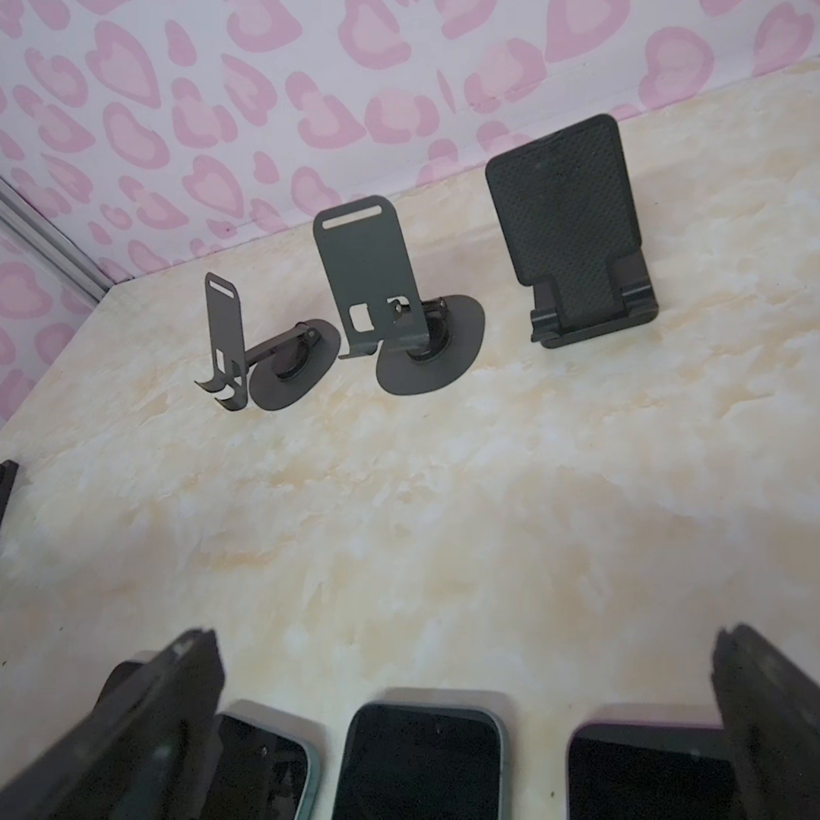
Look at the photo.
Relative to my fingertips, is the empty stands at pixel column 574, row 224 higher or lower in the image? The empty stands at pixel column 574, row 224 is higher in the image.
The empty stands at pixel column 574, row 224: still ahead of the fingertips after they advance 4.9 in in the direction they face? yes
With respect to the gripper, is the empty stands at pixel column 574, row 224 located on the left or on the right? I'm going with right.
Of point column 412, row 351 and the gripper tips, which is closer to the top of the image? Point column 412, row 351 is closer to the top edge than the gripper tips.
